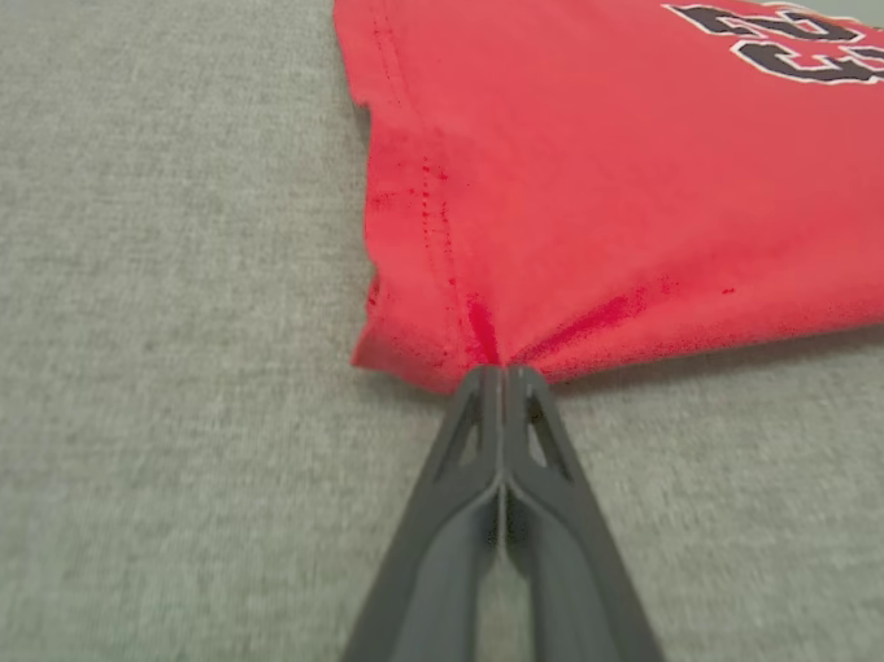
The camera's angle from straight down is 40°.
